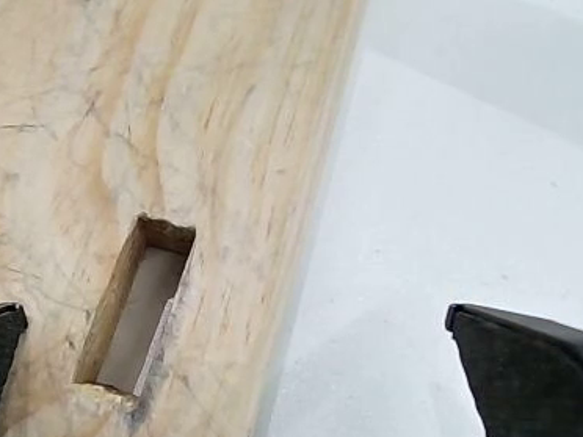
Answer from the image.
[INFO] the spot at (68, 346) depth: 9.2 centimeters.
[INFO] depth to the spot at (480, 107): 15.2 centimeters.
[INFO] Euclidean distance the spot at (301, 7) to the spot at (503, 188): 7.2 centimeters.
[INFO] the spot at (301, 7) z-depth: 13.5 centimeters.
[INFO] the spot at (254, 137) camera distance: 11.5 centimeters.
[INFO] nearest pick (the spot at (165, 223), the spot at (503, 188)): The spot at (165, 223).
